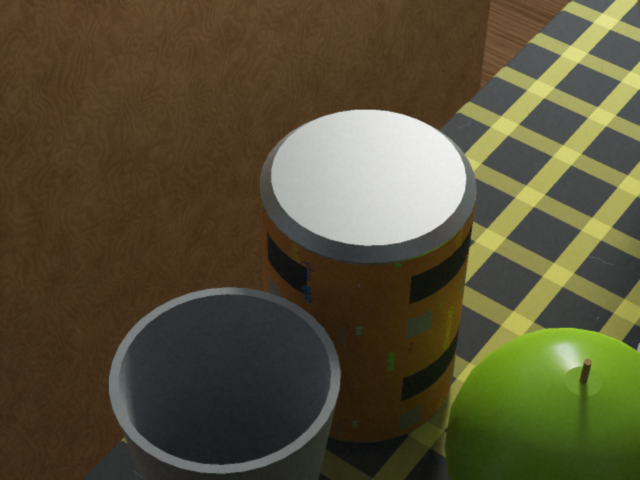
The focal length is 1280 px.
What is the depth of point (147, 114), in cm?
72.1
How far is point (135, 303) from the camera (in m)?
0.803
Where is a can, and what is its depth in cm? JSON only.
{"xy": [373, 258], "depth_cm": 41.3}
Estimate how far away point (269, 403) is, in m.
0.457
